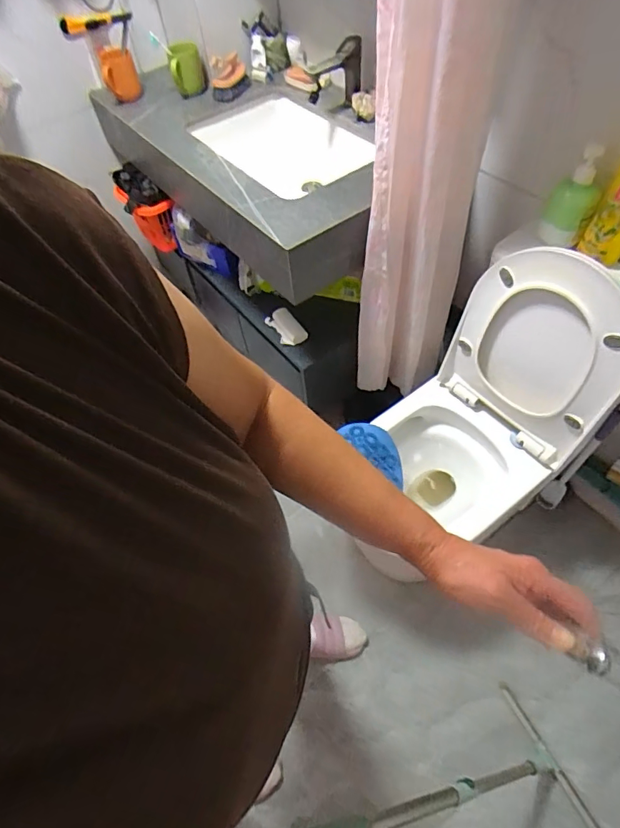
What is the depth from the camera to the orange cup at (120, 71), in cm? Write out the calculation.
Opposite edges: (109, 46), (128, 103)
Physical size across the view ≈ 17.1 cm
Apparent size = sqrt((128 - 109)^2 + (103 - 46)^2) = 60 px
Focal length ≈ 470 px
Distance = focal length * physical size / apparent size = 470 * 17.1 / 60 = 134.0 cm
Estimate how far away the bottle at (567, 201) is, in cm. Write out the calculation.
Opposite edges: (602, 145), (549, 246)
Physical size across the view ≈ 21.9 cm
Apparent size = sqrt((602 - 549)^2 + (246 - 145)^2) = 114 px
Distance = focal length * physical size / apparent size = 470 * 21.9 / 114 = 90.3 cm
